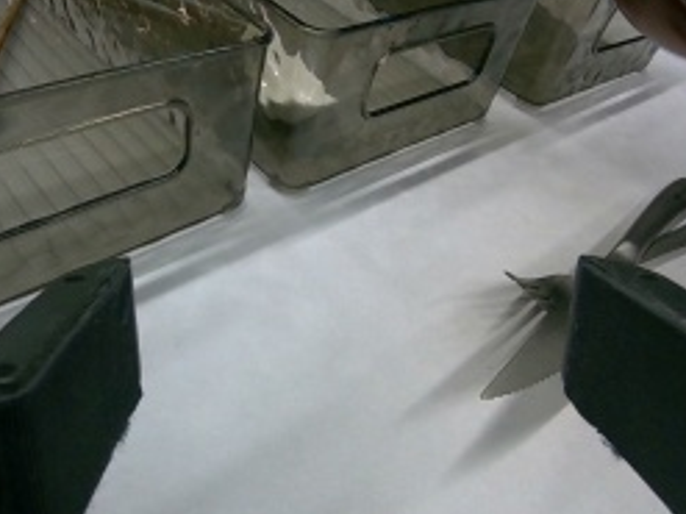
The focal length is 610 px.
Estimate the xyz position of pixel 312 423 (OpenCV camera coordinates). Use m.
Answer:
(-0.010, 0.052, 0.189)

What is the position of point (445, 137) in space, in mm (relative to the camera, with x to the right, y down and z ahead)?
(54, -63, 324)

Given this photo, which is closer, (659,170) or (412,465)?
(412,465)

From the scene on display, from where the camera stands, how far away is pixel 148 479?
0.165 m

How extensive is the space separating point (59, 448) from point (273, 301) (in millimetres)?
151

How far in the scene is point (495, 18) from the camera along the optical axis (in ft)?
0.919

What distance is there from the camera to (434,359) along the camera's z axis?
0.716 feet

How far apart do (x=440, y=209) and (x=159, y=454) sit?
0.543 ft

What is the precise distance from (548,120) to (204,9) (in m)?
0.219

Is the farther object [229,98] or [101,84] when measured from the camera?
[229,98]

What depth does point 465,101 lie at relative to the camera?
31.4 cm

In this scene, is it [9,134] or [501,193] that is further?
[501,193]

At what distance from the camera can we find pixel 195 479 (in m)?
0.168

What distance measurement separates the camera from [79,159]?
248 millimetres

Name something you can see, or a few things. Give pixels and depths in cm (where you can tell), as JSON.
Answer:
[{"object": "lifted spoon", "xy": [676, 15]}, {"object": "knife", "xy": [537, 354], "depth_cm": 23.0}, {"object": "fork", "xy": [654, 226], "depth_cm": 29.3}]

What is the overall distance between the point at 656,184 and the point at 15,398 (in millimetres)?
347

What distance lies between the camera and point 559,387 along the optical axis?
0.221 metres

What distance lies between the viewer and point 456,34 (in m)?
0.268
